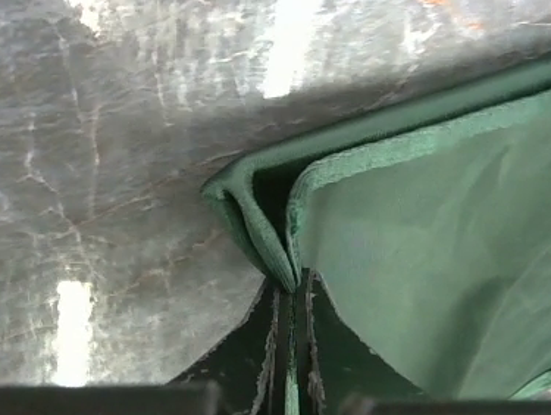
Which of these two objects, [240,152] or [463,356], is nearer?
[240,152]

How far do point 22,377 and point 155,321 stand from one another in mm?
33

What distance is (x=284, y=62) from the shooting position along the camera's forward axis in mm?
128

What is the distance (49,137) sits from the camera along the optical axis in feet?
0.358

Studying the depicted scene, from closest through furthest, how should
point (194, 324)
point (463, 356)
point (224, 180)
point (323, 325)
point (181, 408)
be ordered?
point (181, 408)
point (323, 325)
point (224, 180)
point (194, 324)
point (463, 356)

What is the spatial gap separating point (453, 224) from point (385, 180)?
0.157 feet

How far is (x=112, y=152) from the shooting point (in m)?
0.118

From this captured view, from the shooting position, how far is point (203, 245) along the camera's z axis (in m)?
0.144

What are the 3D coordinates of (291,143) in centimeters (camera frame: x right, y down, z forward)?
(0.4, -1.5, 13.9)

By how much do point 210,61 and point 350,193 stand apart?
0.064 meters

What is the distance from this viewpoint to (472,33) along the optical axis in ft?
0.505

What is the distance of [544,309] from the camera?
293 millimetres

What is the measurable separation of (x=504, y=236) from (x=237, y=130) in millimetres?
144

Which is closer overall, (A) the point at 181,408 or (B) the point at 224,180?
(A) the point at 181,408

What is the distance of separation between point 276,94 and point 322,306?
0.049 metres

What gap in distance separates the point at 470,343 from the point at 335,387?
20.9 centimetres

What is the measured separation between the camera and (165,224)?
13.4 centimetres

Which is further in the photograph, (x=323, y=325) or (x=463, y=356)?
(x=463, y=356)

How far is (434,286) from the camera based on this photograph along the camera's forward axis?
0.221 m

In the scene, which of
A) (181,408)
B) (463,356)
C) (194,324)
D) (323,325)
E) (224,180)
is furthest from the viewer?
(463,356)

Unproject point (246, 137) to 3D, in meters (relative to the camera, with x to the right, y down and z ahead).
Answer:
(-0.007, -0.016, 0.133)

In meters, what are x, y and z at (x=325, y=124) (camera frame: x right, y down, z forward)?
(0.013, -0.021, 0.144)

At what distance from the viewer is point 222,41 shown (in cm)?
11.7
